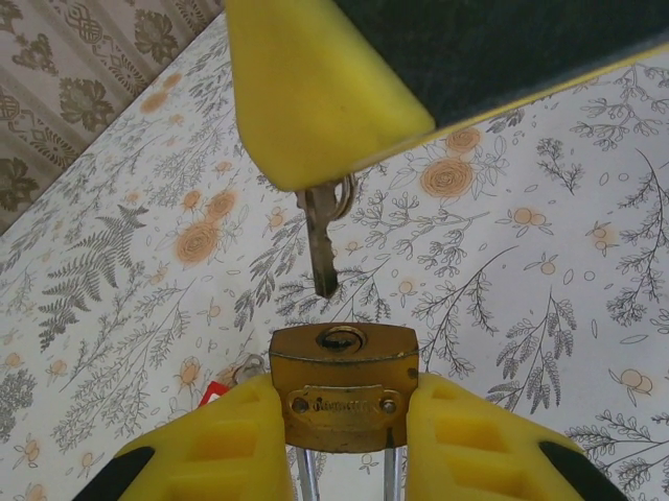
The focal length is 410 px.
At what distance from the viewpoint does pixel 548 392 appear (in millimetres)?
218

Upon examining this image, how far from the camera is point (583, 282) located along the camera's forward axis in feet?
0.793

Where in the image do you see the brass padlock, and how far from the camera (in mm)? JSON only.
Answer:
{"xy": [343, 389], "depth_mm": 83}

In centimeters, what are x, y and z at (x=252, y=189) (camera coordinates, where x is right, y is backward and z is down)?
(-7.9, -37.6, -5.7)

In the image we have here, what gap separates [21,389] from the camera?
1.103ft

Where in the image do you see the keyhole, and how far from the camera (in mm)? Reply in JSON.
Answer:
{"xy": [341, 336], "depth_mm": 89}

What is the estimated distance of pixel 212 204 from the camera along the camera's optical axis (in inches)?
15.05

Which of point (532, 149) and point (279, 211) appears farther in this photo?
point (279, 211)

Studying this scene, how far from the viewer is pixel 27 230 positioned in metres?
0.459

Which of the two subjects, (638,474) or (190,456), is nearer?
(190,456)

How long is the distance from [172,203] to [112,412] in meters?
0.197

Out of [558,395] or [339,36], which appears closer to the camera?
[339,36]

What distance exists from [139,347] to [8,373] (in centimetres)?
13.6

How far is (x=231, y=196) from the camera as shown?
1.245 feet

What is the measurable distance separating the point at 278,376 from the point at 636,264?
0.242 meters

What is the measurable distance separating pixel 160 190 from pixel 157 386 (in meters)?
0.210

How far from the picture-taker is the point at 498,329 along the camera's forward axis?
0.798 feet

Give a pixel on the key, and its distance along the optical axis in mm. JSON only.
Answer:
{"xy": [321, 246], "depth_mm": 78}

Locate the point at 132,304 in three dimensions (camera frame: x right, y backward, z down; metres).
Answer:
(-0.177, -0.348, 0.046)

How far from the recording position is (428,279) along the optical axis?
275 millimetres
